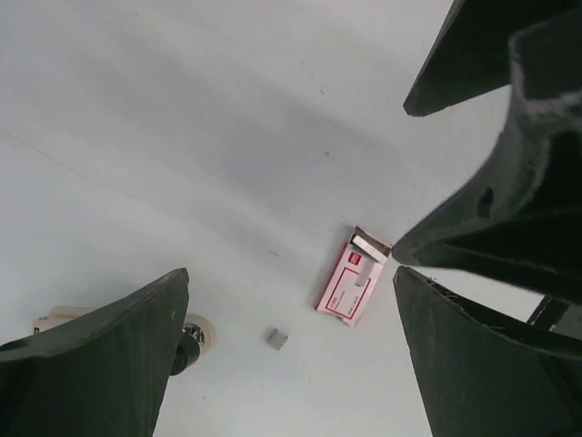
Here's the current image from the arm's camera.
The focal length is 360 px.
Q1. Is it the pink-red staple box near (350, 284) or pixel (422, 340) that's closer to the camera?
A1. pixel (422, 340)

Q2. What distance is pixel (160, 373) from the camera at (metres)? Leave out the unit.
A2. 0.12

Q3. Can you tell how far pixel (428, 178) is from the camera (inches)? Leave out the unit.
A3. 13

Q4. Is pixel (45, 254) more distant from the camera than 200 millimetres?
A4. Yes.

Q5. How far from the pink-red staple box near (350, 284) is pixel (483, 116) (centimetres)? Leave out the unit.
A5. 20

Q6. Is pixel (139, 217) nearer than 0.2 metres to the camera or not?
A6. No.

